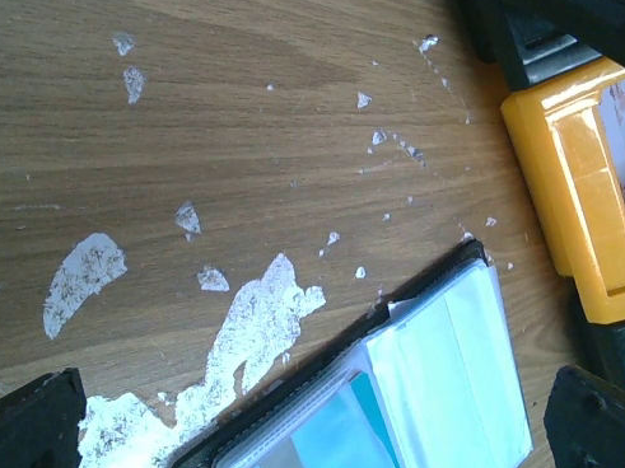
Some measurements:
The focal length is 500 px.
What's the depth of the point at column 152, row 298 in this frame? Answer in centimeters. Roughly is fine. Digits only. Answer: 13
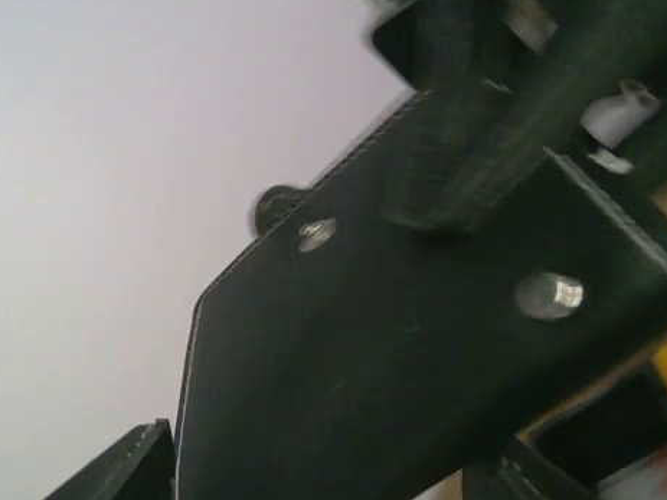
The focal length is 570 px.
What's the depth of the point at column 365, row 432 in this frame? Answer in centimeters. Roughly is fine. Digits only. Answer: 9
